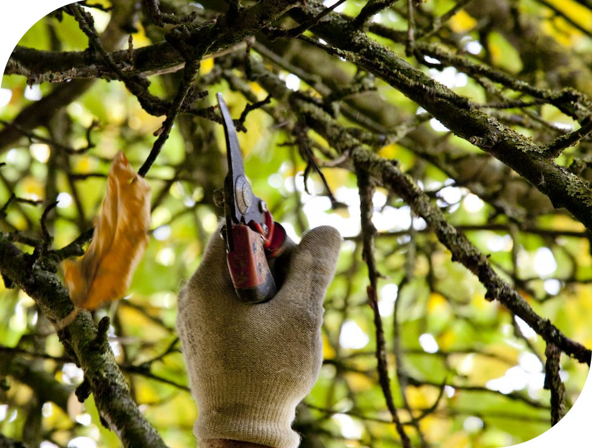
Q: The orange autumn leaf located at (113, 239) from the red shear handle located at (250, 266), distance?
A: 4.5 in.
Q: The pruning shears located at (250, 229) from the thin twig located at (172, 112), distance?
A: 3.7 in.
Q: The point at (105, 285) from the point at (205, 378), distance?
A: 5.5 in.
Q: The point at (189, 46) from the point at (313, 240), distance?
A: 7.8 in.
